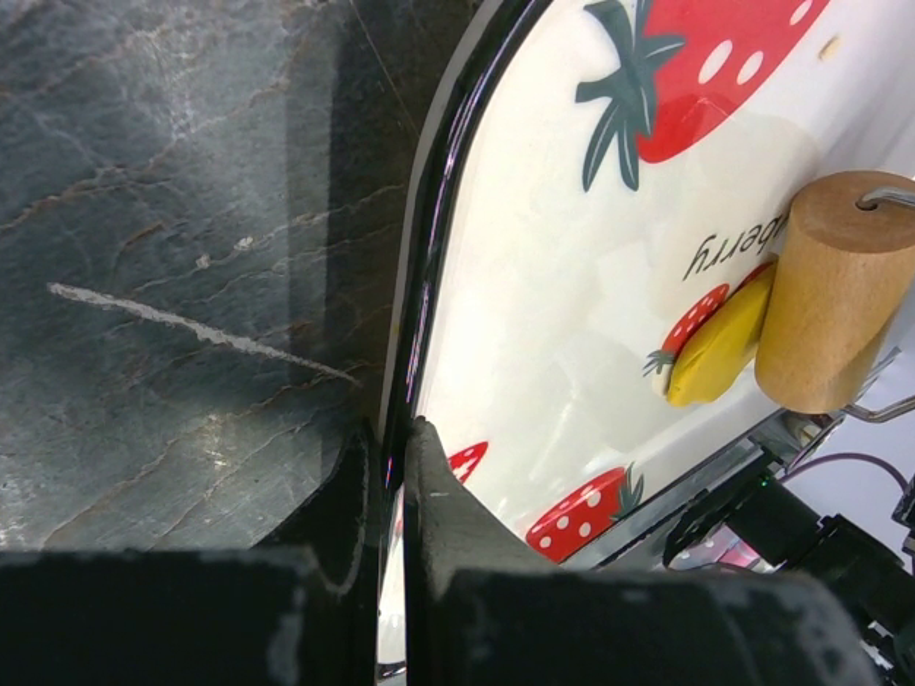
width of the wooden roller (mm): 40
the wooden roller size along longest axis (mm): 93
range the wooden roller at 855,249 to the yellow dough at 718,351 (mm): 68
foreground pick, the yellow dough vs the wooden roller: wooden roller
